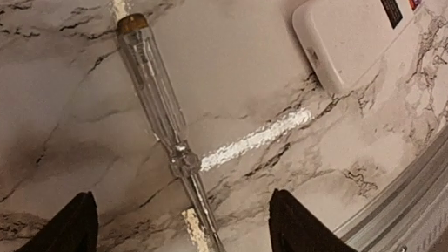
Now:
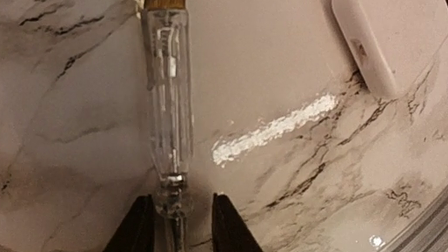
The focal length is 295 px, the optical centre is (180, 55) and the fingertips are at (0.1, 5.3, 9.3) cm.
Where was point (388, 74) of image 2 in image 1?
[335, 74]
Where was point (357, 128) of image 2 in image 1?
[314, 117]
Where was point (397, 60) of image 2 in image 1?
[342, 63]
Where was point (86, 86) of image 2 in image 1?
[111, 79]
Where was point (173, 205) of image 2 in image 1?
[184, 166]
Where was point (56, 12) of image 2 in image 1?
[88, 22]
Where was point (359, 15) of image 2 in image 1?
[312, 29]
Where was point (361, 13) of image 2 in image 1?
[313, 28]
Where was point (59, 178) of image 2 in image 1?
[86, 151]
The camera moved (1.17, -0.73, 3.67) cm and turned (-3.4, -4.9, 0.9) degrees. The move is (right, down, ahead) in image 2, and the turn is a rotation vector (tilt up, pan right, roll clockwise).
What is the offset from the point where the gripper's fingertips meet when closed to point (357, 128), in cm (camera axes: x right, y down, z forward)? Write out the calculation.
Match in image 1: (314, 117)
Lens distortion: too large to triangulate
Estimated depth ≈ 11.1 cm
Right of the camera ≈ 7.8 cm
Down from the camera ≈ 3.2 cm
From the fingertips = (right, down, depth) - fingertips = (7.8, 3.2, 11.1) - (0.1, 5.3, 9.3) = (7.7, -2.1, 1.8) cm
Would closing now pinch that exact spot? no
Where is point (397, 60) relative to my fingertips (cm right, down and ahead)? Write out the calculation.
Match in image 1: (342, 63)
Lens distortion: too large to triangulate
Estimated depth ≈ 9.5 cm
Right of the camera ≈ 8.6 cm
Down from the camera ≈ 0.2 cm
From the fingertips = (right, down, depth) - fingertips = (8.6, 0.2, 9.5) - (0.1, 5.3, 9.3) = (8.5, -5.1, 0.2) cm
Would closing now pinch that exact spot? no
